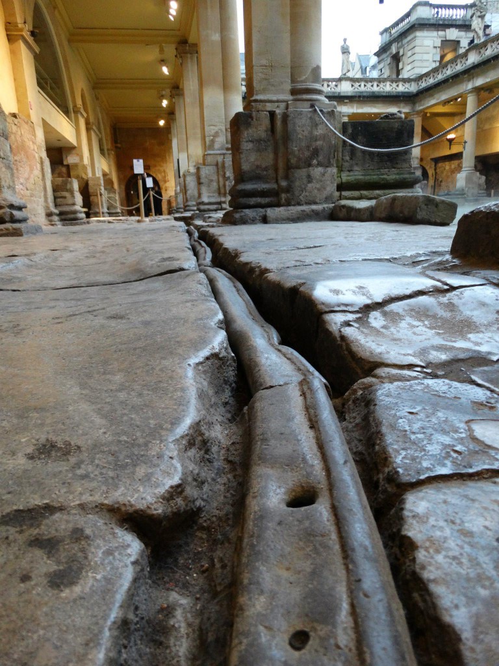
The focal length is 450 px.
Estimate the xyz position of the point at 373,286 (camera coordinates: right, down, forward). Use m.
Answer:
(0.41, -0.15, 1.48)

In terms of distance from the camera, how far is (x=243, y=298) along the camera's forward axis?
5.98ft

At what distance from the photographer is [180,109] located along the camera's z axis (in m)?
19.0

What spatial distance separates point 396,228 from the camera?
11.7 ft

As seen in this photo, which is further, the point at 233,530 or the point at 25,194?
the point at 25,194

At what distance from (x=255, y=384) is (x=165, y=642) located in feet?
1.83

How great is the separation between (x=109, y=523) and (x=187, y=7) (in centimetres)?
1543

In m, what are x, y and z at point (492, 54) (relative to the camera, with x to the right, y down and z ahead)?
(10.58, -12.11, 19.61)

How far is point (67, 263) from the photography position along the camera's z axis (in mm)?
2861

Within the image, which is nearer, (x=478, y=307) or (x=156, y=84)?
(x=478, y=307)

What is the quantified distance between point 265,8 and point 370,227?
136 inches

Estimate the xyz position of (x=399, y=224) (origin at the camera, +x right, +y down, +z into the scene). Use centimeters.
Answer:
(134, -97, 401)

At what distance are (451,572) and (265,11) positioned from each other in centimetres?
631

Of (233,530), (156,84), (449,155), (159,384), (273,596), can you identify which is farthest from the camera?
(449,155)

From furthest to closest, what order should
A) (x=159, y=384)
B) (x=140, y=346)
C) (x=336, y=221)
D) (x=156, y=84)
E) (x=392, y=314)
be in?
(x=156, y=84) > (x=336, y=221) > (x=392, y=314) > (x=140, y=346) > (x=159, y=384)

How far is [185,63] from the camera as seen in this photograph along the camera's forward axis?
14359 mm

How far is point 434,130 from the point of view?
92.5 feet

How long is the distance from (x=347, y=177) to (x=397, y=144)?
0.73 metres

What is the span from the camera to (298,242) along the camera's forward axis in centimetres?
288

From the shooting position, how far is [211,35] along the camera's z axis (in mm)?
10031

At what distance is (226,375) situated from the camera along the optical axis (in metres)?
1.08

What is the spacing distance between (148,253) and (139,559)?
2372mm
